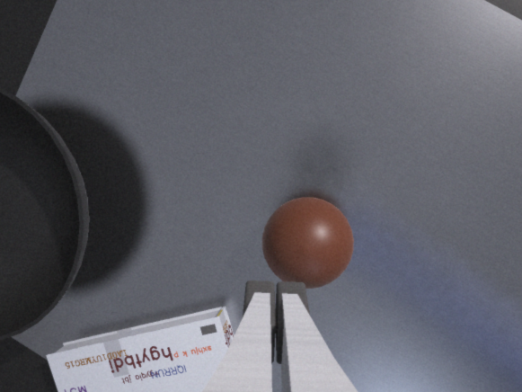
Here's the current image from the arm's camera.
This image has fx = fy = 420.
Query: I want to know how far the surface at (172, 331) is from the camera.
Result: 0.312 m
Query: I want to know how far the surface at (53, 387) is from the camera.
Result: 0.357 m
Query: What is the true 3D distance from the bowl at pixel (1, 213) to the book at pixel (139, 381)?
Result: 0.178 m
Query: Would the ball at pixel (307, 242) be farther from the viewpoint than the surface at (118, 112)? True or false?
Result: false
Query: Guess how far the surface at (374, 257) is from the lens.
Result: 0.311 m
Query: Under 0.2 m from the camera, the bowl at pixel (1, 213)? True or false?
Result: false
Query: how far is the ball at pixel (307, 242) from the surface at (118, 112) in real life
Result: 0.183 m
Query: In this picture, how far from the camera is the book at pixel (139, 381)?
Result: 0.320 m
